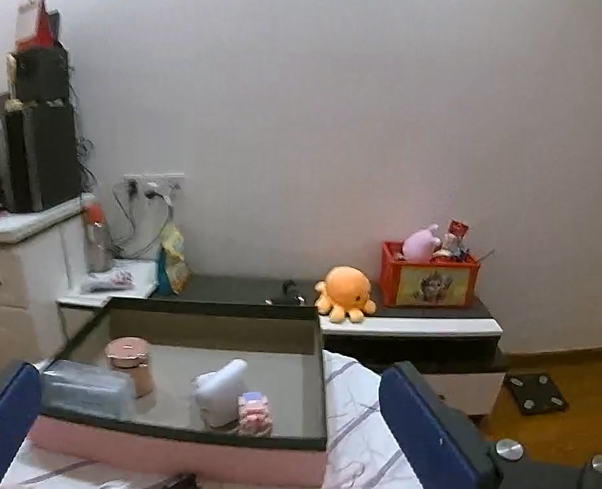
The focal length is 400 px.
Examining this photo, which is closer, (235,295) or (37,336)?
(37,336)

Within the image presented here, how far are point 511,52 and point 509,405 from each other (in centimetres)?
134.3

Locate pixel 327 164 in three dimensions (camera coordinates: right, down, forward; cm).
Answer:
(10.0, -28.0, 142.5)

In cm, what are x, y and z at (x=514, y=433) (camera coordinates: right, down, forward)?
(83.9, 67.4, 124.3)

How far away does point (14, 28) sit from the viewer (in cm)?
124.5

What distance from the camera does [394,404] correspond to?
0.10 meters

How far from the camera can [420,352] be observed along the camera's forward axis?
1.22 metres

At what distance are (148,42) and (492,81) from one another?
129.2 centimetres

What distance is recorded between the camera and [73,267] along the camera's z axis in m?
1.28

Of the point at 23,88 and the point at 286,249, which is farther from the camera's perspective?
the point at 286,249

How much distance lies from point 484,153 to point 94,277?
1.54 metres

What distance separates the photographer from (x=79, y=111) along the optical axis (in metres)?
1.37

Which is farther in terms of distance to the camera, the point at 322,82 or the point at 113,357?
the point at 322,82

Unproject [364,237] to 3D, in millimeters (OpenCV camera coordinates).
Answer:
(240, -26, 1501)

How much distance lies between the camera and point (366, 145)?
1.41 metres

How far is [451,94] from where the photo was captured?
1.34m

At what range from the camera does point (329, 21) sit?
4.185 ft

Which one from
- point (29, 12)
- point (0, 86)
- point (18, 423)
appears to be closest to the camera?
point (18, 423)

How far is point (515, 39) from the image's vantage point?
126.9 cm

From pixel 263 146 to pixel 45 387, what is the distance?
3.970 feet

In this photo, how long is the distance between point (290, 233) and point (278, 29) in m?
0.75

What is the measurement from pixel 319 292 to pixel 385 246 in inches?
11.89

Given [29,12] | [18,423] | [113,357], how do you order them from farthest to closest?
[29,12], [113,357], [18,423]
